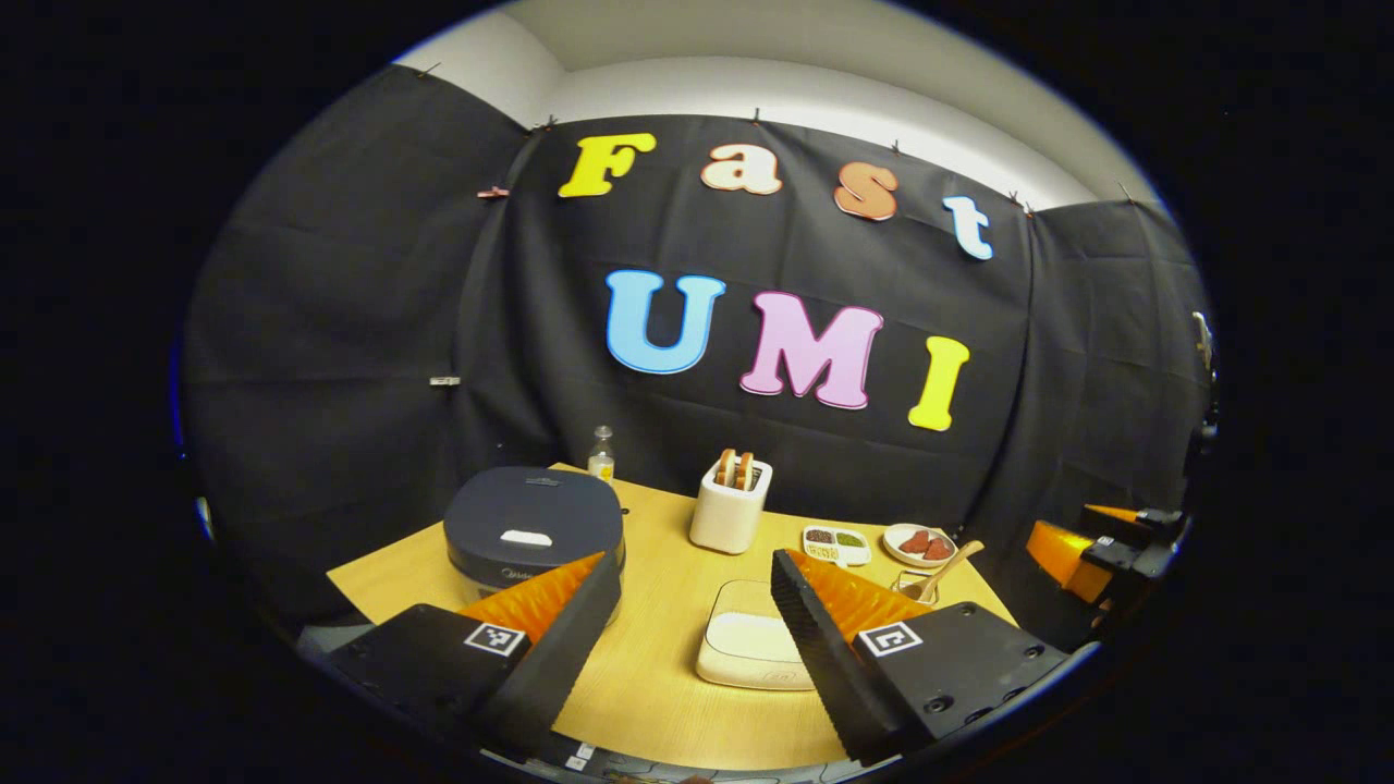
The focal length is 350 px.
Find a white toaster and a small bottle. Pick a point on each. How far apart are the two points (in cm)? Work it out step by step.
White toaster: pixel (730, 506), depth ≈ 62.2 cm
Small bottle: pixel (600, 454), depth ≈ 80.3 cm
Gap across the image ≈ 30.5 cm
Depth gap = 80.3 − 62.2 = 18.1 cm
Total distance = √(gap across the image² + depth gap²) = √(30.5² + 18.1²) = 35.5 cm
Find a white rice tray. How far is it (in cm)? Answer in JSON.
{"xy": [749, 649], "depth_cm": 34.7}
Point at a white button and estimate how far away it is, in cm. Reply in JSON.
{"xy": [526, 537], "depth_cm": 31.1}
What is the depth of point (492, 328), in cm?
95.0
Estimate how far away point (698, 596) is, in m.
0.490
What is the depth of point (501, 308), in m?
0.951
